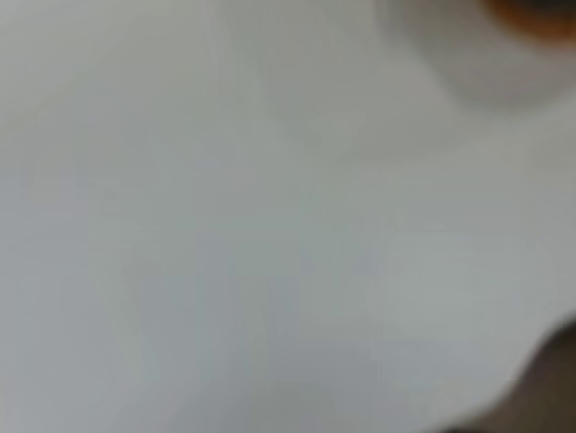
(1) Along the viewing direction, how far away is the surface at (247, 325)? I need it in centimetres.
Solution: About 50.8 centimeters.
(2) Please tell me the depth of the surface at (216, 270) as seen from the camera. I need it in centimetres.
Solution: About 51.5 centimeters.
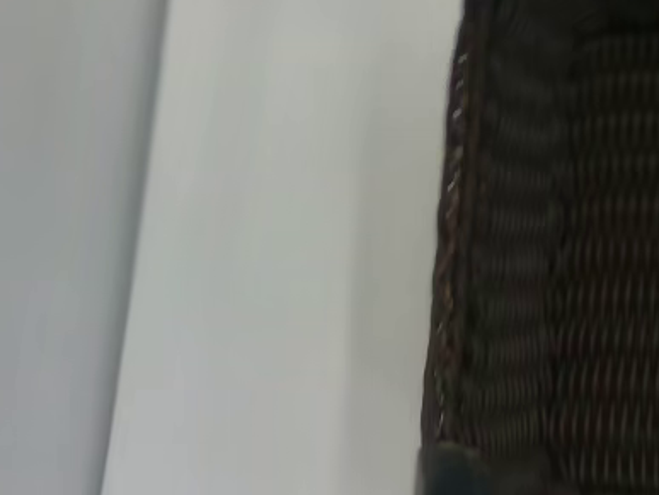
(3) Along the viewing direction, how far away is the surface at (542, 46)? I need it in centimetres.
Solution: About 53.3 centimeters.
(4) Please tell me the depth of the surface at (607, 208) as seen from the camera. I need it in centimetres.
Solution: About 53.0 centimeters.
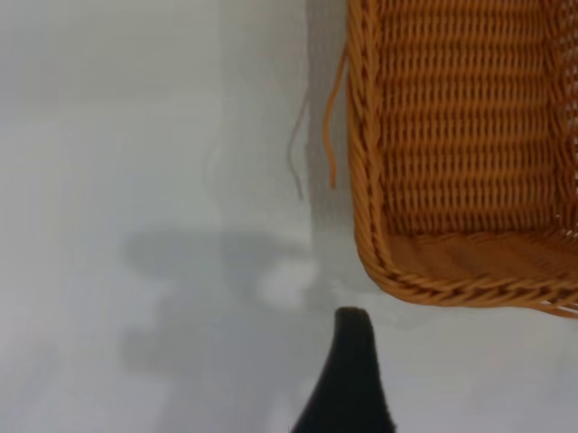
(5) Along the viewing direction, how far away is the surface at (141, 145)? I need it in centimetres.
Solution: About 37.8 centimeters.
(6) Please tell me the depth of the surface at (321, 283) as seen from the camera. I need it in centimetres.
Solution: About 38.3 centimeters.
